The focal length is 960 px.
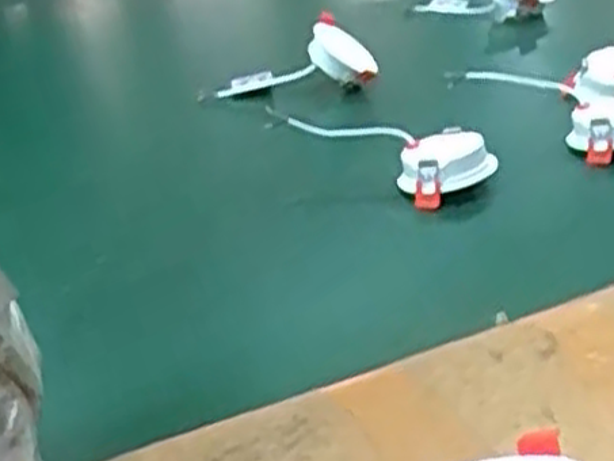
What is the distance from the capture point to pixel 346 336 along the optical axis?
2.232 feet

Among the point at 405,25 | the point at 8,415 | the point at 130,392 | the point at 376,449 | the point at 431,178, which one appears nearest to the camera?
the point at 8,415

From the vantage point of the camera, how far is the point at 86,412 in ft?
1.96

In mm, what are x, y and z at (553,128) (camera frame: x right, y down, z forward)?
(197, -82, 785)

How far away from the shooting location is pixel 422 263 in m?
0.70

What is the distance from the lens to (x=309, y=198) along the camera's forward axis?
747 millimetres

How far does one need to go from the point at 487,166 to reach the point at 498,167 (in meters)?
0.01

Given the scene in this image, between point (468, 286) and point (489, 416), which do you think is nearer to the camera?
point (489, 416)

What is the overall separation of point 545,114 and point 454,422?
0.41 m

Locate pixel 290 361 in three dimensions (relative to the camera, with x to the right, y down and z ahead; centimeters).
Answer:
(-1.1, 9.1, 66.4)

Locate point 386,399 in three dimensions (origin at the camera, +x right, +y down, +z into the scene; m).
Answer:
(0.038, 0.080, 0.455)

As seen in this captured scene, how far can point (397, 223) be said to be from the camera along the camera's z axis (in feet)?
2.34

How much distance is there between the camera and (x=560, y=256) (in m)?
0.75

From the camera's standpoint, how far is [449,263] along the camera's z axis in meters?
0.71

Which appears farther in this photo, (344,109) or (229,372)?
(344,109)

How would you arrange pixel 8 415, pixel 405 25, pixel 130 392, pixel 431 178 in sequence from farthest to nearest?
1. pixel 405 25
2. pixel 431 178
3. pixel 130 392
4. pixel 8 415

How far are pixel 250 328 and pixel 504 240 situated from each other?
20.7 centimetres

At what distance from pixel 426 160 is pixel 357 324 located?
0.13m

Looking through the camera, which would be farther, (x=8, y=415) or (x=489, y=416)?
(x=489, y=416)

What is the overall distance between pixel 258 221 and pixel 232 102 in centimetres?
19.8

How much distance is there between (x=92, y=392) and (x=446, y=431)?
24.6 centimetres

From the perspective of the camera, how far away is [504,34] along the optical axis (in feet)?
3.71

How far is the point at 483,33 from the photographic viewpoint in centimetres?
117.7
